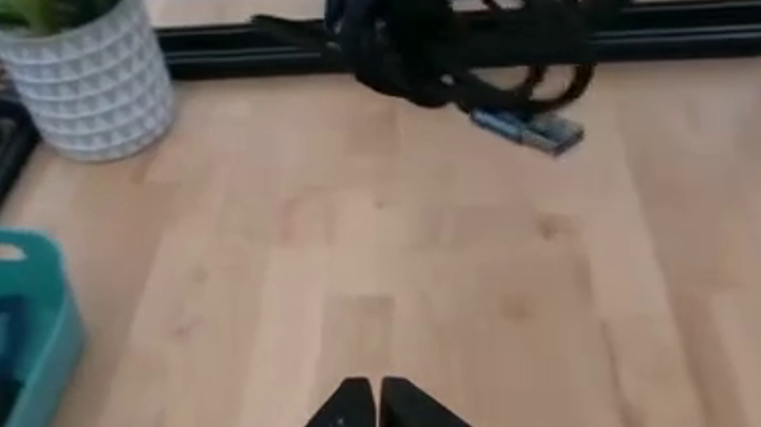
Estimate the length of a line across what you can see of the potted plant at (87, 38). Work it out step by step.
Actual span: about 12.1 cm
Opposite edges: (6, 66), (147, 19)
Span in the image = sqrt((147 - 6)^2 + (66 - 19)^2) = 149 px
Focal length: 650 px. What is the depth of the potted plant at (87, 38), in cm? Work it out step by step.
Distance from the camera = focal length * actual span / span in the image = 650 * 12.1 / 149 = 52.8 cm
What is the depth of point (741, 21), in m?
0.606
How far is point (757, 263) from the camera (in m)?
0.444
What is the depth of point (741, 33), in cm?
58.9
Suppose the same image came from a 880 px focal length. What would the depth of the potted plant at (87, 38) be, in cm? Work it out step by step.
Distance from the camera = focal length * actual span / span in the image = 880 * 12.1 / 149 = 71.5 cm
